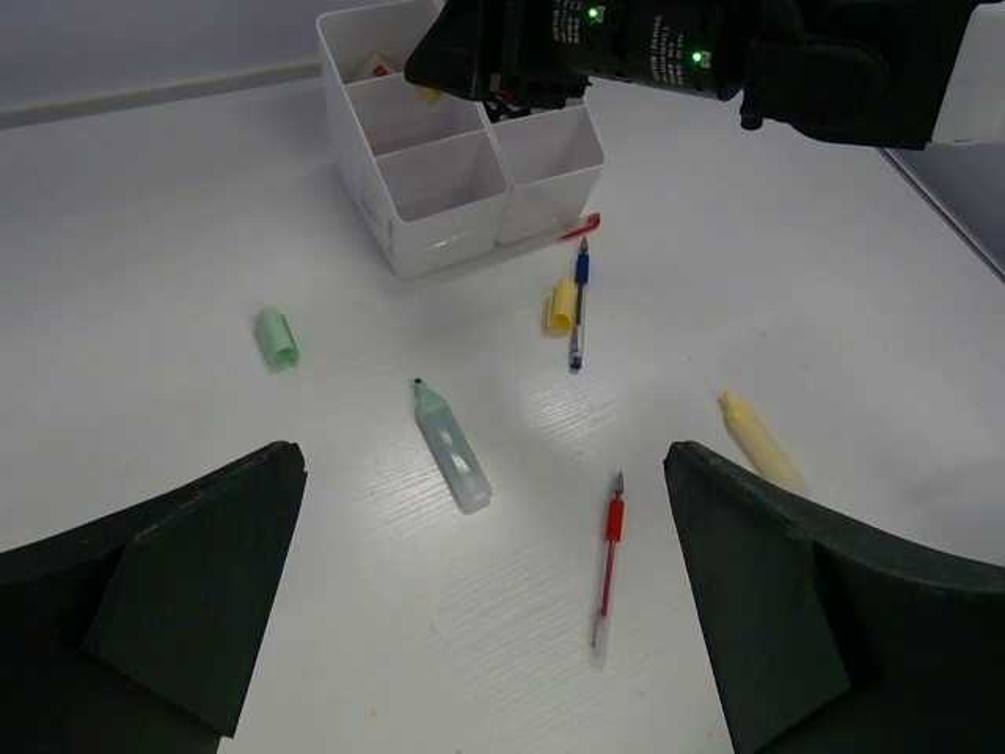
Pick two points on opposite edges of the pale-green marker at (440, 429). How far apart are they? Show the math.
Real size ≈ 10.6 cm
Endpoints: (416, 379), (480, 508)
Apparent size = √((480 − 416)² + (508 − 379)²) = 144 px
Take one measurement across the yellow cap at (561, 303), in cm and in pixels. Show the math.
Real size ≈ 4.7 cm
Endpoints: (558, 333), (565, 277)
Apparent size = √((565 − 558)² + (333 − 277)²) = 56 px
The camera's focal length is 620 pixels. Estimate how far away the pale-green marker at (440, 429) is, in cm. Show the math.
Depth = focal length × real size / apparent size = 620 × 10.6 / 144 = 45.6 cm
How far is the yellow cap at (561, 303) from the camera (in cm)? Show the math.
Depth = focal length × real size / apparent size = 620 × 4.7 / 56 = 52.0 cm
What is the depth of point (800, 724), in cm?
8.4
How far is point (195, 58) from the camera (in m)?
0.568
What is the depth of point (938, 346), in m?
0.575
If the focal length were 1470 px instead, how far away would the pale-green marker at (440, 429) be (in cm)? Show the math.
Depth = focal length × real size / apparent size = 1470 × 10.6 / 144 = 108.2 cm
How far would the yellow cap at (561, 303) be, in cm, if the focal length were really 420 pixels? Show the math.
Depth = focal length × real size / apparent size = 420 × 4.7 / 56 = 35.2 cm
